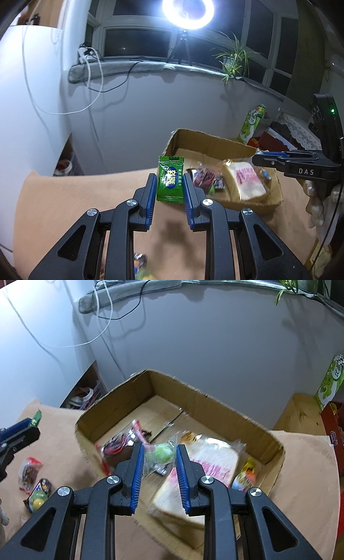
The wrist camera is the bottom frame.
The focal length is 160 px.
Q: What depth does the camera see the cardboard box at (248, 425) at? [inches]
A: 7.7 in.
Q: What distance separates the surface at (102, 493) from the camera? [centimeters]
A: 6.8 cm.
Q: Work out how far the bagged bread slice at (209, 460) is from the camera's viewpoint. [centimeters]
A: 18.6 cm.
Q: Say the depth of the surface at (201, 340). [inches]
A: 20.8 in.
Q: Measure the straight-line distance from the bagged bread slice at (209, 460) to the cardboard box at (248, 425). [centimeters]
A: 6.9 cm.
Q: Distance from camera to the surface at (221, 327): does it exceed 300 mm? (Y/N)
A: Y.
